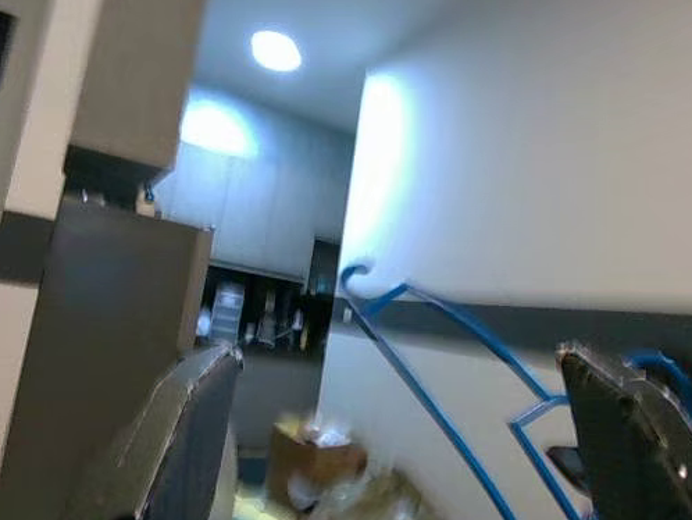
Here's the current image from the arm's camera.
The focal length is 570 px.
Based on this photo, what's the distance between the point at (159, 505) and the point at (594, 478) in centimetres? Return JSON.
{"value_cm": 7.1}
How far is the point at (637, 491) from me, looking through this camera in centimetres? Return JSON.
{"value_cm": 8.1}
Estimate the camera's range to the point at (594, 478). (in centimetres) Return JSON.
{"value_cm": 9.7}
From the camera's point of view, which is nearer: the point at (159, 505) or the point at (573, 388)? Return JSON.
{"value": "point at (159, 505)"}
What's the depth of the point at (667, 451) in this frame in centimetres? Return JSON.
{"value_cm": 7.4}
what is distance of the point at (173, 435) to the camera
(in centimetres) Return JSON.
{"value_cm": 8.1}
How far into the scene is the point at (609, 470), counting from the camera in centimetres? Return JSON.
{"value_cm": 9.0}
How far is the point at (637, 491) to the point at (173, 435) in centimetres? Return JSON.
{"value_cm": 6.7}
